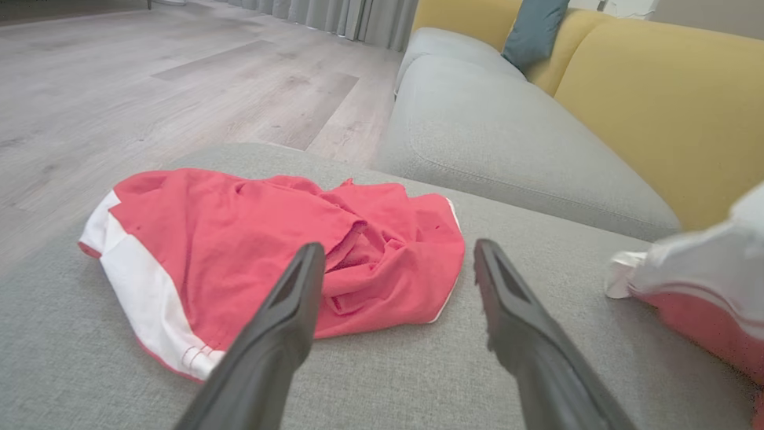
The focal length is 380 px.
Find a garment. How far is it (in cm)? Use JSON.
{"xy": [195, 233], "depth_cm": 24.1}
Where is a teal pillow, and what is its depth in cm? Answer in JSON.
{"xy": [527, 50], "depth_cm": 177.1}
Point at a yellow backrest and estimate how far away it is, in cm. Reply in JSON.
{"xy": [715, 107], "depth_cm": 74.4}
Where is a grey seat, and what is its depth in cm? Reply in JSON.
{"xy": [481, 138], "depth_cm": 70.5}
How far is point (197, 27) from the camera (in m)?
2.385
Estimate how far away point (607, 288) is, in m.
0.336
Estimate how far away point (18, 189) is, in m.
0.798
